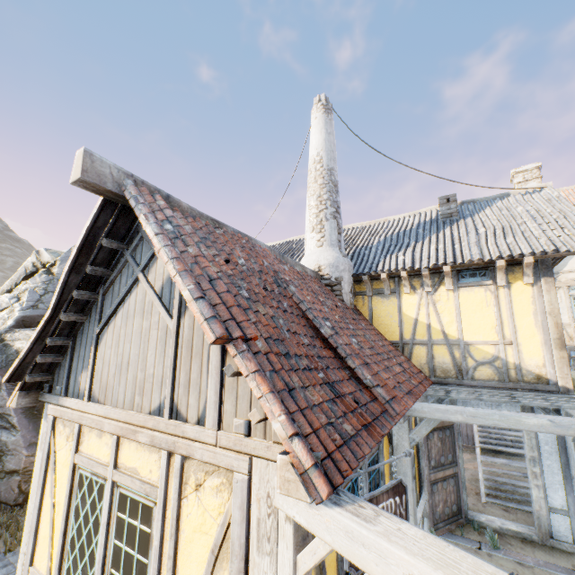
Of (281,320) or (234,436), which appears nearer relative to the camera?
(234,436)

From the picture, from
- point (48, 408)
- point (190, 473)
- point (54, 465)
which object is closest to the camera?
point (190, 473)

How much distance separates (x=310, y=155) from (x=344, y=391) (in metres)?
8.14

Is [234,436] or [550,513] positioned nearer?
[234,436]

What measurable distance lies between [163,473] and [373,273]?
6.72 metres

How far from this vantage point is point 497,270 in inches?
265

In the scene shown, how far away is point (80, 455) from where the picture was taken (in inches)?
138

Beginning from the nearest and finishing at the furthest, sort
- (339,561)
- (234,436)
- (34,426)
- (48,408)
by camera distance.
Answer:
1. (234,436)
2. (339,561)
3. (48,408)
4. (34,426)

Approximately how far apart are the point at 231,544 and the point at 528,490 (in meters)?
8.94

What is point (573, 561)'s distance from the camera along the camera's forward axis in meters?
5.34

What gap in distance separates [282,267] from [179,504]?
3.80 metres

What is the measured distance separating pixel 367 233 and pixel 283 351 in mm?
9132

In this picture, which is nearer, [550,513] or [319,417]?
[319,417]

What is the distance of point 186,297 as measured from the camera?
242 cm

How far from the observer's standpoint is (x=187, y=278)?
8.23 ft

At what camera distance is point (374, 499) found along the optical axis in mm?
2438

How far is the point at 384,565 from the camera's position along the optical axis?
1.42 meters

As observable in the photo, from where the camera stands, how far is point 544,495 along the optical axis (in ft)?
19.3

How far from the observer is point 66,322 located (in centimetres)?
399

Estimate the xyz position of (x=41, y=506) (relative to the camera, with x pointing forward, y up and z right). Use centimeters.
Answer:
(378, -287, -323)

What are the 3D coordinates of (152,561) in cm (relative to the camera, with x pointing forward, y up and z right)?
(258, -246, -121)

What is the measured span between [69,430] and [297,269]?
4915 millimetres

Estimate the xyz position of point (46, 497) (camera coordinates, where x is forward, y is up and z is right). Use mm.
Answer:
(3771, -2752, -3165)
